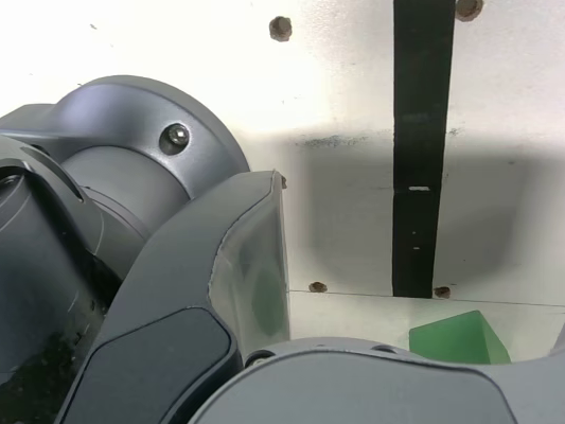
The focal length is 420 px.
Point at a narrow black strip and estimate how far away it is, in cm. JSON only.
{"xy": [423, 1], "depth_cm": 13.8}
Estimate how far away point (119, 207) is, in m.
0.154
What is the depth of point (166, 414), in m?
0.060
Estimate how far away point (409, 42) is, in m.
0.147
